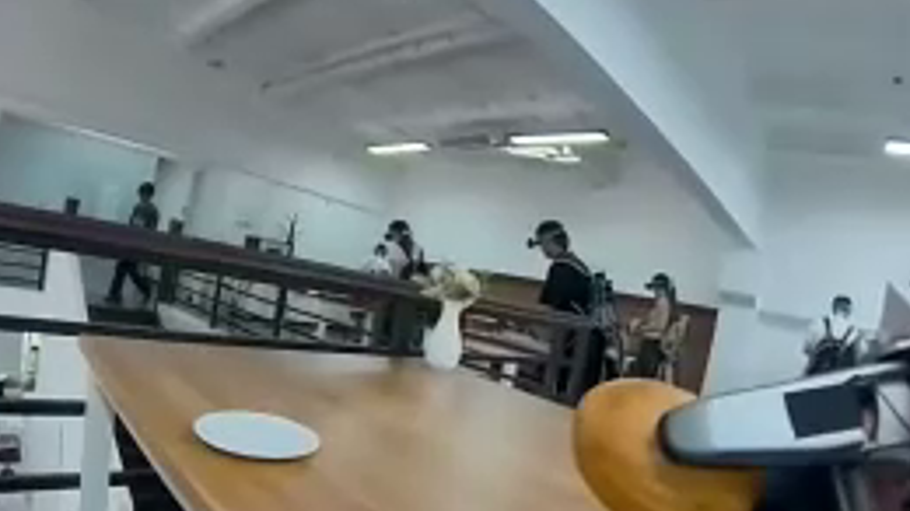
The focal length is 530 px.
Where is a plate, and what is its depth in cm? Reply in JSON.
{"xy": [257, 435], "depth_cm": 63.3}
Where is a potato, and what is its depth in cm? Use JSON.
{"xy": [652, 456], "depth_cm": 21.4}
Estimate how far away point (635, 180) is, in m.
5.45
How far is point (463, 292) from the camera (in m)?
1.45
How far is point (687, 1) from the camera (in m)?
2.96
